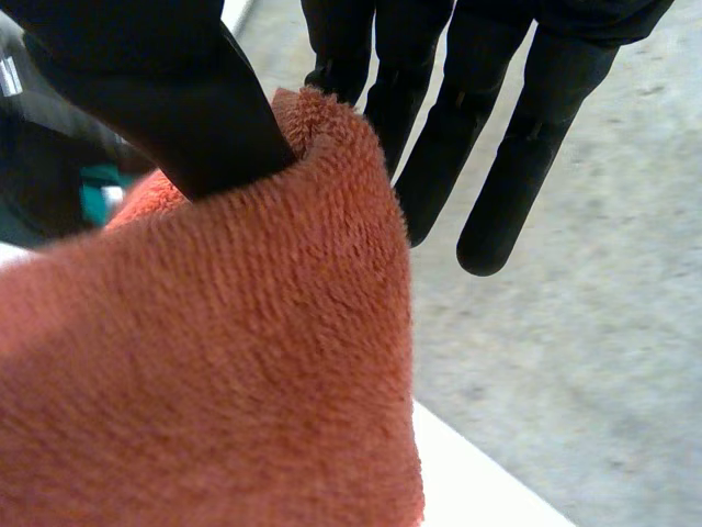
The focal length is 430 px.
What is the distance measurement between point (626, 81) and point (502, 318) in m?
0.381

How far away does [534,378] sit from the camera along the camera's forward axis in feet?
2.090

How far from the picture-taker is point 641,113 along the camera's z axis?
597 mm

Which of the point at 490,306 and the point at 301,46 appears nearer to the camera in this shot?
the point at 490,306

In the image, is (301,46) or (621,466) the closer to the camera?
(621,466)

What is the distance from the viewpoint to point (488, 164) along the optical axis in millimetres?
682

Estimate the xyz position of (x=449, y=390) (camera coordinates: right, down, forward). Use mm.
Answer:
(163, 208, 690)

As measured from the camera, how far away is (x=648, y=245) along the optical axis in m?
0.585

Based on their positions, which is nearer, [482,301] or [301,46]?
[482,301]

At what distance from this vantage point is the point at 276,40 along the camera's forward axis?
2.870ft

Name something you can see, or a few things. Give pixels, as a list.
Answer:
- towel [219, 361]

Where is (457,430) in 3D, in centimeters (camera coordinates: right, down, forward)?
(17.5, 27.0, 68.0)

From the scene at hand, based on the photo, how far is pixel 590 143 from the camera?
2.043 feet

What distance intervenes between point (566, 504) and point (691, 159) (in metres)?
0.505

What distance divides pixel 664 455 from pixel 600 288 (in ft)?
0.753

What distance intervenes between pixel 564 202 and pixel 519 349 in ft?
0.749

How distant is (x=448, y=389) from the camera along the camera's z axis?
0.690 metres

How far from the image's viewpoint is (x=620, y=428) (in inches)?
23.13
